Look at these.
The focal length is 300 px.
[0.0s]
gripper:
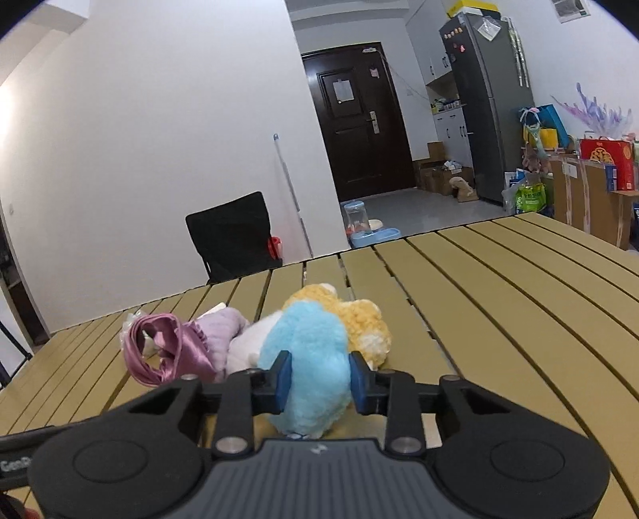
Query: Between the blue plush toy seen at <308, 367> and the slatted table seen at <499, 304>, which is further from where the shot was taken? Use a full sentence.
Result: Given the slatted table seen at <499, 304> and the blue plush toy seen at <308, 367>, the farther one from the lens is the slatted table.
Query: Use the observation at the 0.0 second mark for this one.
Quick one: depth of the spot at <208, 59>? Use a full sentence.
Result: The range from the camera to the spot at <208, 59> is 123 centimetres.
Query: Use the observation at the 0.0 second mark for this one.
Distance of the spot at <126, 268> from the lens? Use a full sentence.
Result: The picture puts the spot at <126, 268> at a depth of 172 centimetres.
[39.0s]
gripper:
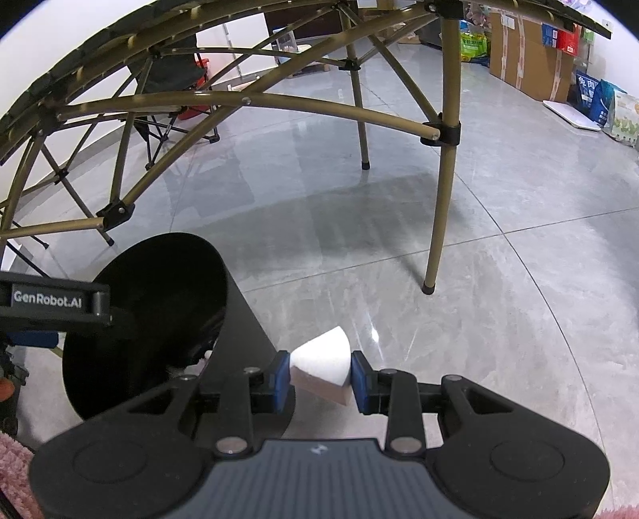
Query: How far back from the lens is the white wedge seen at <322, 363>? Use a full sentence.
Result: From where the picture was taken, the white wedge seen at <322, 363> is about 14 centimetres away.
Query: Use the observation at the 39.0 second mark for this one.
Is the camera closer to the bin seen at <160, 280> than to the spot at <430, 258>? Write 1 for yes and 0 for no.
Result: 1
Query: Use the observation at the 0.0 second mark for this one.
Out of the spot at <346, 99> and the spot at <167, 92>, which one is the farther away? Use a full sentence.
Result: Depth comparison of the spot at <346, 99> and the spot at <167, 92>: the farther is the spot at <346, 99>.
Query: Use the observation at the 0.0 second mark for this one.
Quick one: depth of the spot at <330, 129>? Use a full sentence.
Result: By my estimate, the spot at <330, 129> is 346 centimetres from the camera.
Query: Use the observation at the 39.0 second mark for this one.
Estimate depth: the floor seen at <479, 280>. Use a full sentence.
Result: The floor seen at <479, 280> lies at roughly 52 centimetres from the camera.
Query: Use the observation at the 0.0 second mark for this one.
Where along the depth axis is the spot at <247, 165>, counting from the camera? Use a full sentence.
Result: From the lens, the spot at <247, 165> is about 153 centimetres away.
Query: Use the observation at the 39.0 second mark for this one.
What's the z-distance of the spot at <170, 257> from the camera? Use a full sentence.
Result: Relative to the camera, the spot at <170, 257> sits at a depth of 32 centimetres.
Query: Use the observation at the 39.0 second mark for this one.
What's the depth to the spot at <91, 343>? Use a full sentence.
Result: The estimated depth of the spot at <91, 343> from the camera is 27 centimetres.
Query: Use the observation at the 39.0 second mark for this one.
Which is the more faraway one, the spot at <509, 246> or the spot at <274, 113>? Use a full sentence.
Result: When the spot at <509, 246> and the spot at <274, 113> are compared by camera distance, the farther is the spot at <274, 113>.
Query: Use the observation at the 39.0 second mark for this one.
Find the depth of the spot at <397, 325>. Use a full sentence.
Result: Along the camera's viewing axis, the spot at <397, 325> is 50 centimetres out.
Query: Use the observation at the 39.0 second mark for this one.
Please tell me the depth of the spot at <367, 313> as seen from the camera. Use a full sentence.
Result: The spot at <367, 313> lies at roughly 52 centimetres from the camera.
